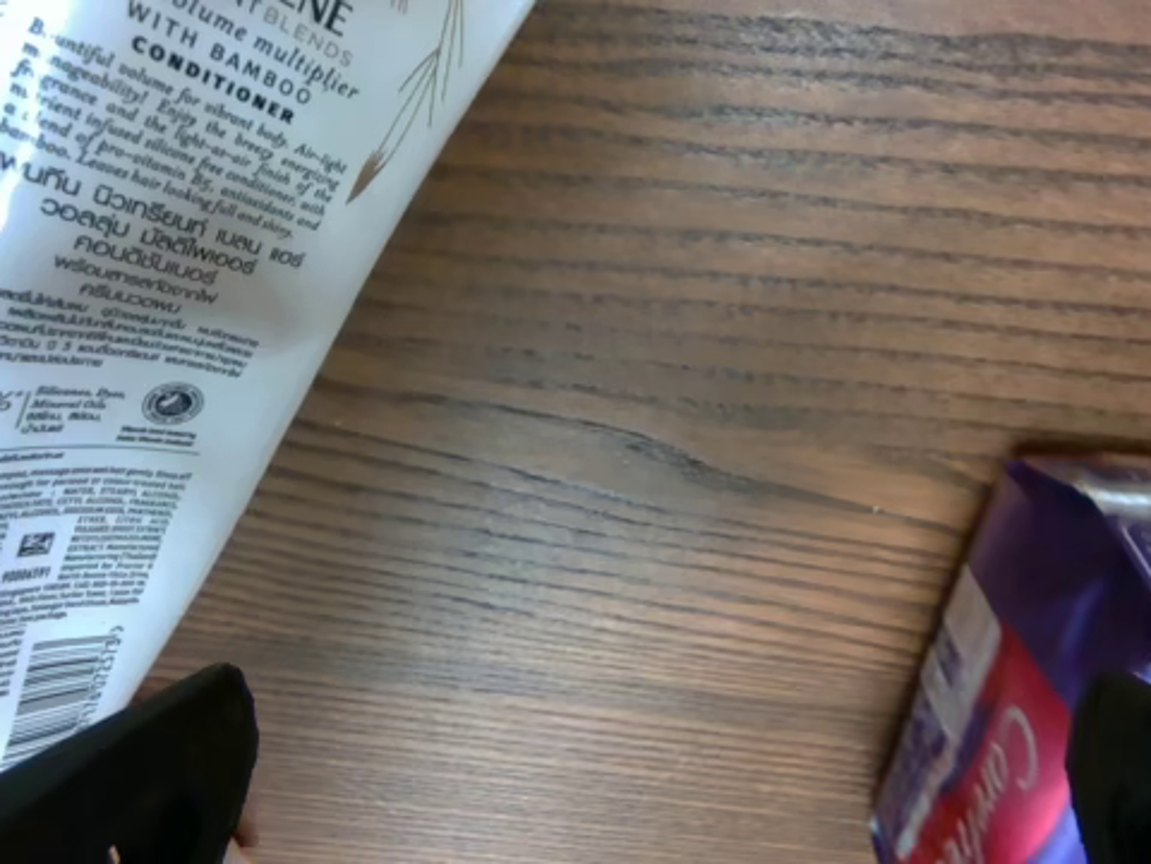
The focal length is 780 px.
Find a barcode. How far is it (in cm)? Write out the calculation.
Location: (58, 694)
Edge pixels: (21, 693), (88, 711)
Size in pixels = √((88 − 21)² + (711 − 693)²) = 69 px
True size ≈ 1.2 cm
Distance = focal length × true size / size in pixels = 780 × 1.2 / 69 = 13.6 cm
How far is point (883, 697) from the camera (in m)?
0.198
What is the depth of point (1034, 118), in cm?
13.6
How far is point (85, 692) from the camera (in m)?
0.136
